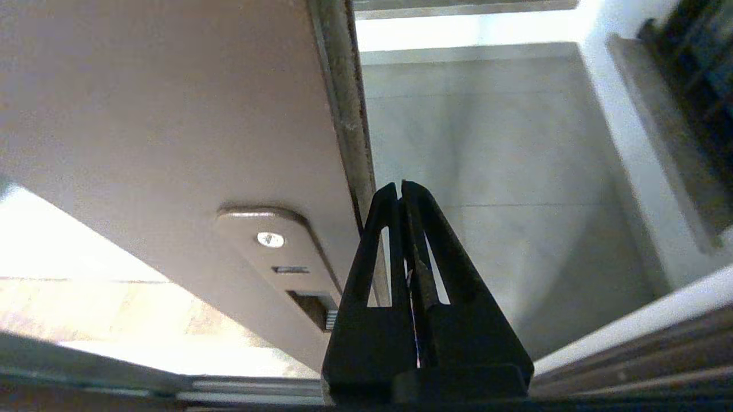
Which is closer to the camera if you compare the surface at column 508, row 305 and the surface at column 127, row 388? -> The nearer one is the surface at column 127, row 388.
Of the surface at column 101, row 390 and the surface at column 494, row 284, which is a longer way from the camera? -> Looks like the surface at column 494, row 284.
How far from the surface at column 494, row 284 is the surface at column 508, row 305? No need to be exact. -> I get 8 cm.
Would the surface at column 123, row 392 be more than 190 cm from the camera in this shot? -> Nope
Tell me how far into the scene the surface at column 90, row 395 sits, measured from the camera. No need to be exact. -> It's roughly 74 cm from the lens.
